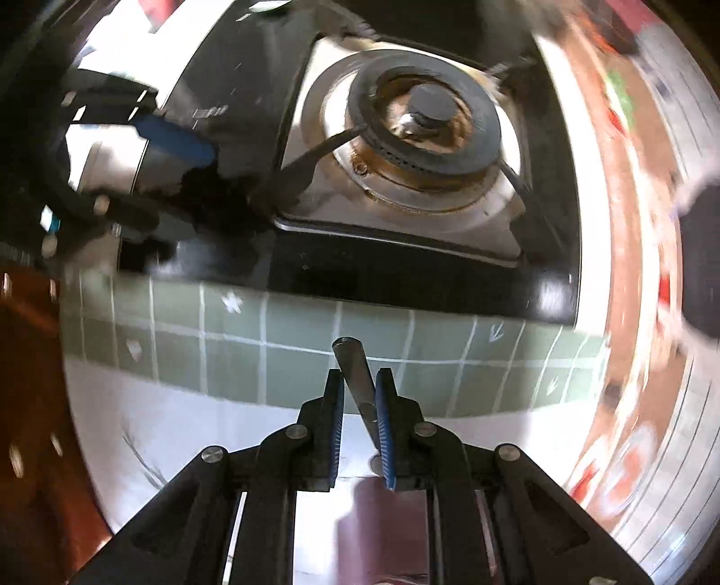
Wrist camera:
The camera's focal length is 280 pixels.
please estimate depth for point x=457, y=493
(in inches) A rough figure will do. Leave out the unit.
2
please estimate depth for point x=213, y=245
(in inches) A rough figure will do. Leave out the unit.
9
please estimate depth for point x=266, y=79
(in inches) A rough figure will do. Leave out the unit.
9
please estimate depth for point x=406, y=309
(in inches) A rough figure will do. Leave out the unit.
10
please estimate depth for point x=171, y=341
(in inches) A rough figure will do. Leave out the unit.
9
